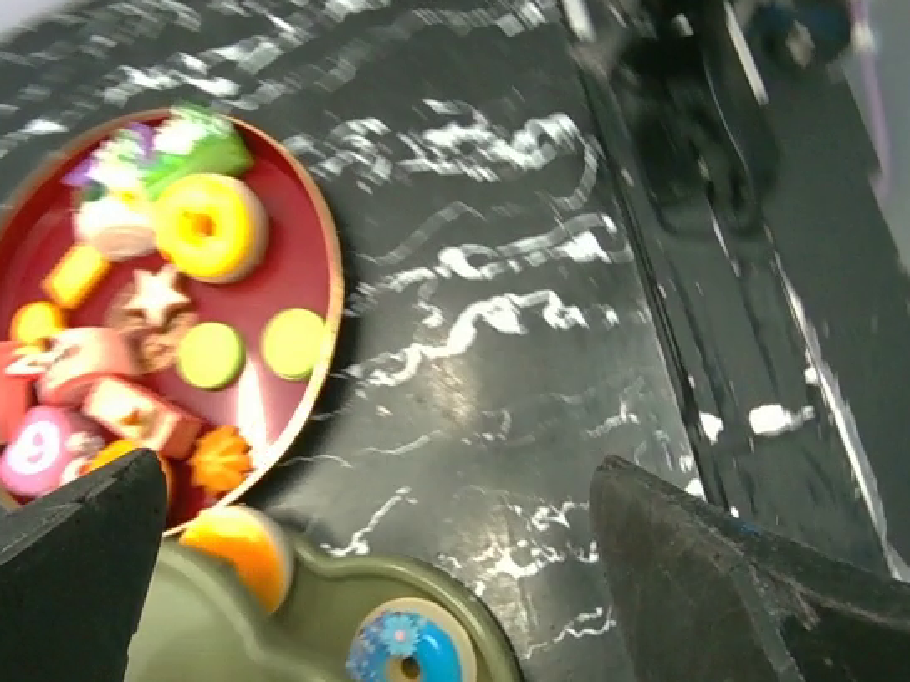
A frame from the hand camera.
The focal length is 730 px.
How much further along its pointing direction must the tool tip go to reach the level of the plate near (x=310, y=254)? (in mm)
284 mm from the fingertips.
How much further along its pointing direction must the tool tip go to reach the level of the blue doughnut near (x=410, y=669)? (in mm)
42 mm from the fingertips.
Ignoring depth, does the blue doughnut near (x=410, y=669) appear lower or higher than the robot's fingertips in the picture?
The blue doughnut near (x=410, y=669) is lower in the picture.
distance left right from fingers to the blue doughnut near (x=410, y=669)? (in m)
Looks like 0.015 m to the right.
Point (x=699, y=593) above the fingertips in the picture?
No.
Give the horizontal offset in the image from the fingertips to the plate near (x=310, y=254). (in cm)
It comes to 4.8 cm to the left.
